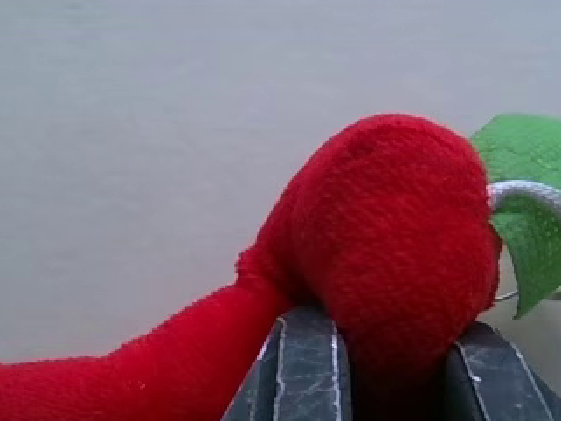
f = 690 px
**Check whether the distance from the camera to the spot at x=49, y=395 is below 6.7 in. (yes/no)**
yes

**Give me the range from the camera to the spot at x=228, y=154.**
162 mm

